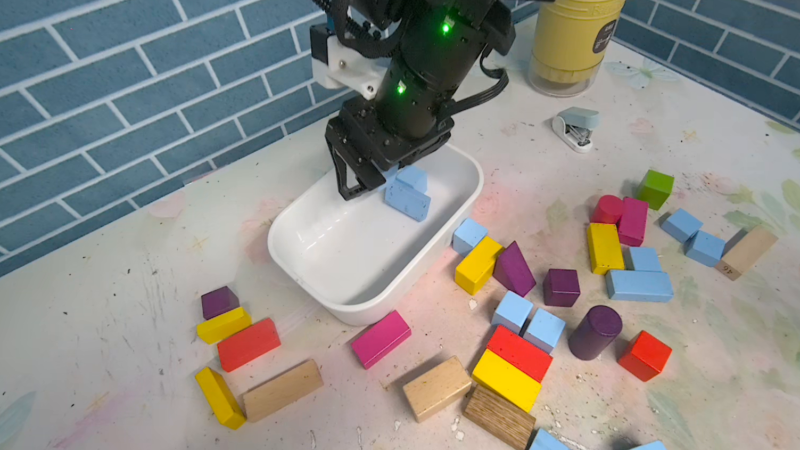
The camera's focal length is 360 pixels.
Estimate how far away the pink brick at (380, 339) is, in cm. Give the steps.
True span: about 5.8 cm
Endpoints: (358, 357), (404, 320)
Apparent span = sqrt((404 - 358)^2 + (357 - 320)^2) = 59 px
Depth = focal length * true span / apparent span = 360 * 5.8 / 59 = 35.4 cm
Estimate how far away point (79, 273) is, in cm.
46.0
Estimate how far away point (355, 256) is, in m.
0.441
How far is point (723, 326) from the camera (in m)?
0.373
